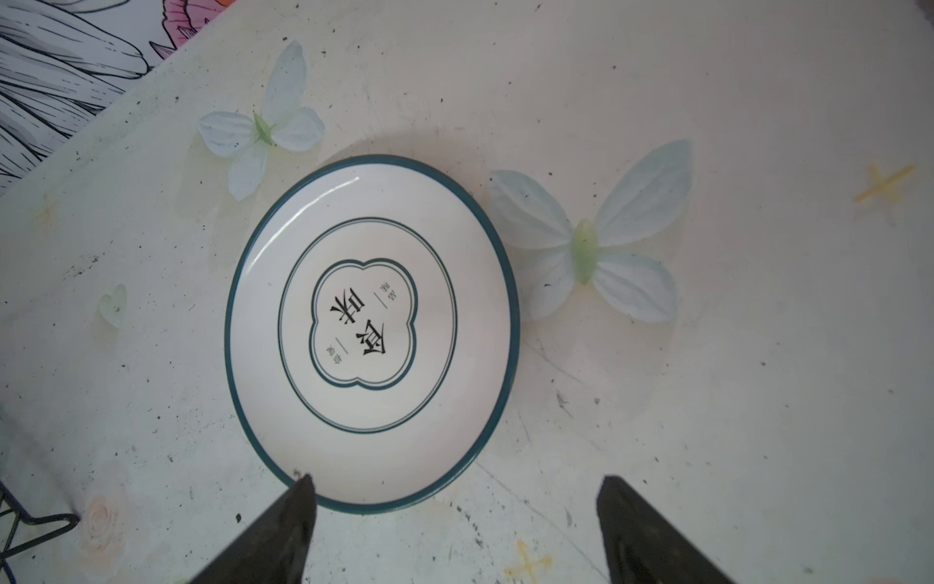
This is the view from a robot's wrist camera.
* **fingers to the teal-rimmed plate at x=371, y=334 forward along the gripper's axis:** 10.7 centimetres
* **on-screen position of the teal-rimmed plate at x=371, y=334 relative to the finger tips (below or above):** above
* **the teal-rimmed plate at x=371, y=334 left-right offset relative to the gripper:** left 4.9 centimetres
